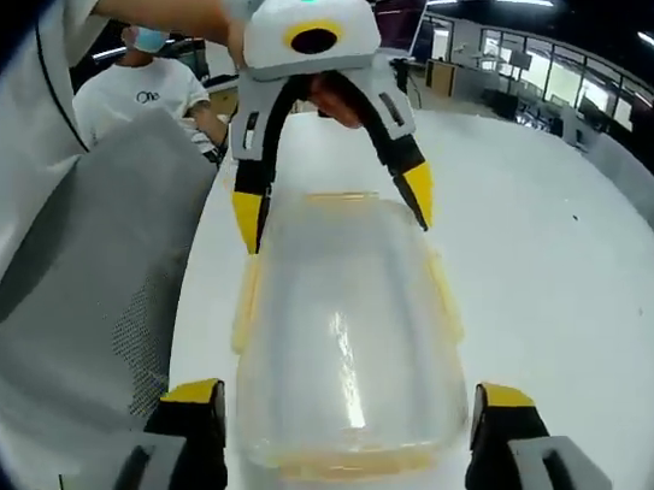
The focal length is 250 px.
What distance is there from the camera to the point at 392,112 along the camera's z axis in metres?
0.152

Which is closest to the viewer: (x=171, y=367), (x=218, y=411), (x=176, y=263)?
(x=218, y=411)

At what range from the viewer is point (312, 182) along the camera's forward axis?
13.59 inches

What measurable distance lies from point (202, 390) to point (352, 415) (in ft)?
0.290

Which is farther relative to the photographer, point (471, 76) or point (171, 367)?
point (471, 76)

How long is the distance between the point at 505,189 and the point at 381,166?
210 millimetres

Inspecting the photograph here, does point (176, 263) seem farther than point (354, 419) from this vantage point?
Yes

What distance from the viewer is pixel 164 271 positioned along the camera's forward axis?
25.2cm

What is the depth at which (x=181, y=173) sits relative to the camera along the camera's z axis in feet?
1.078

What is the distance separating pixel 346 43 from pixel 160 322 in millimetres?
283

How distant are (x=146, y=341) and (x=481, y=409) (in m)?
0.265

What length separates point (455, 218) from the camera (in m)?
0.282

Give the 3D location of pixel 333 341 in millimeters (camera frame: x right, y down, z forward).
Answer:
(3, 64, 160)

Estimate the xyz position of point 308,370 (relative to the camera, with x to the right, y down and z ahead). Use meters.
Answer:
(-0.012, 0.080, 0.148)

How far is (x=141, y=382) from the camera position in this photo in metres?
0.157

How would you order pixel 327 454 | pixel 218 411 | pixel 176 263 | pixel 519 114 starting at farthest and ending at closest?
pixel 519 114 → pixel 176 263 → pixel 327 454 → pixel 218 411

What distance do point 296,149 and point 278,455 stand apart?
43.1 centimetres

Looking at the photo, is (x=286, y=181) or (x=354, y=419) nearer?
(x=354, y=419)

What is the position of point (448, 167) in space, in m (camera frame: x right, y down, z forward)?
(0.198, -0.130, 0.371)

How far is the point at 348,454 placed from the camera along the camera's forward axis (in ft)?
0.348

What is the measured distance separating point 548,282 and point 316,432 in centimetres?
28.4

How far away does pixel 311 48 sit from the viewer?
0.108 m

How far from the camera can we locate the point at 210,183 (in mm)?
382
